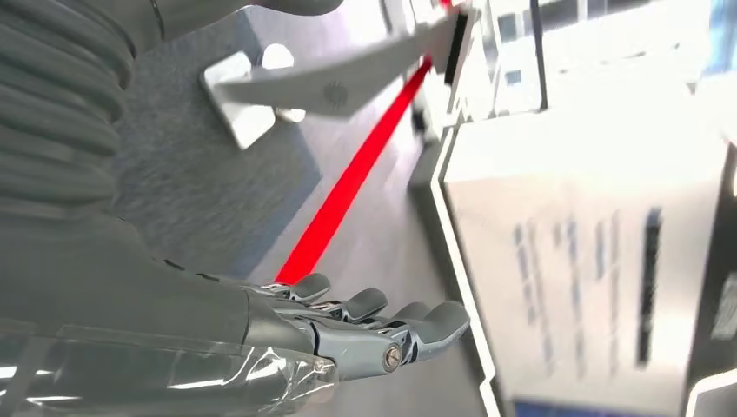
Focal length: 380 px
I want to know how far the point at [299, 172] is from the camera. 1943mm.
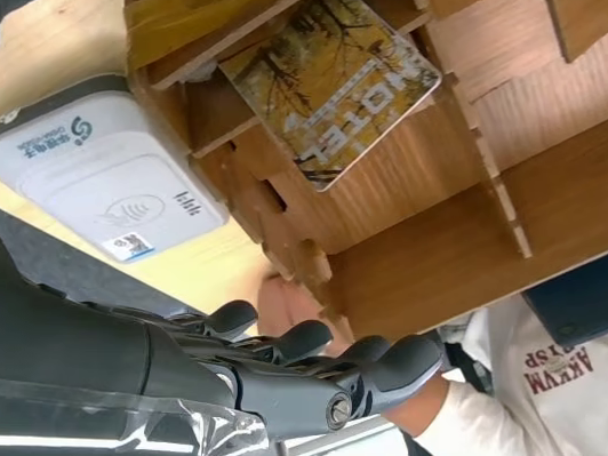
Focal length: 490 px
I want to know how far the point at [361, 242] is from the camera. 294mm.
